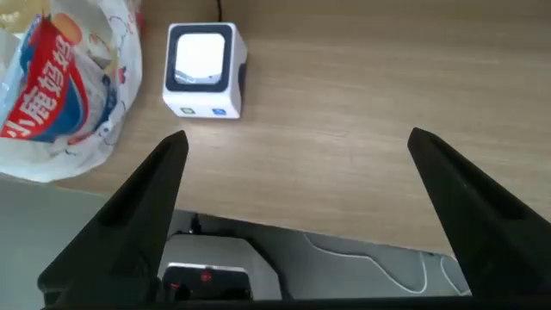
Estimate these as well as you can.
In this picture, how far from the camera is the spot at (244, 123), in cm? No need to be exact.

about 41 centimeters

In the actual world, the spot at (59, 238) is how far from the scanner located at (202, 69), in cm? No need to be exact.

about 121 centimeters

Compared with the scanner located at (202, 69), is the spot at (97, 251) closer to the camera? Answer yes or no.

yes

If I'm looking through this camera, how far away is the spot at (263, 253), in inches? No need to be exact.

about 44 inches

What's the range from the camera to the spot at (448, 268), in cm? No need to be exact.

about 99 centimeters

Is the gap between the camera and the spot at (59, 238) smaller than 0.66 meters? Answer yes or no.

no

